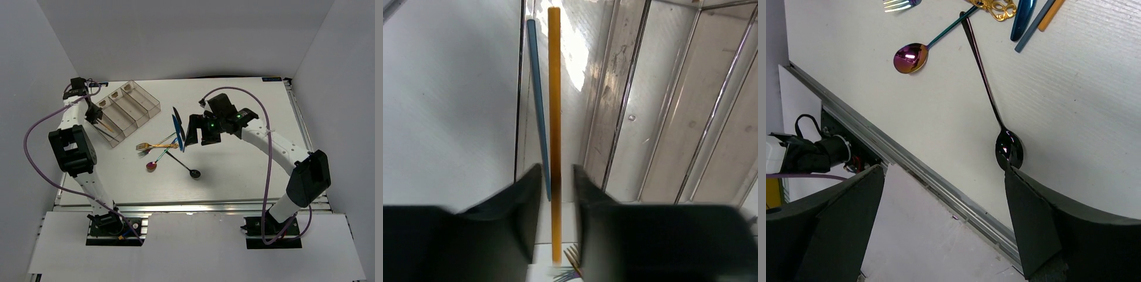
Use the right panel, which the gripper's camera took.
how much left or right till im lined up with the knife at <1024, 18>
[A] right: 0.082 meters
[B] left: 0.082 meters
A
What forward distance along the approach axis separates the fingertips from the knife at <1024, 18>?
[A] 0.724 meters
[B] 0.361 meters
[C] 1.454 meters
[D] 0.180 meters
D
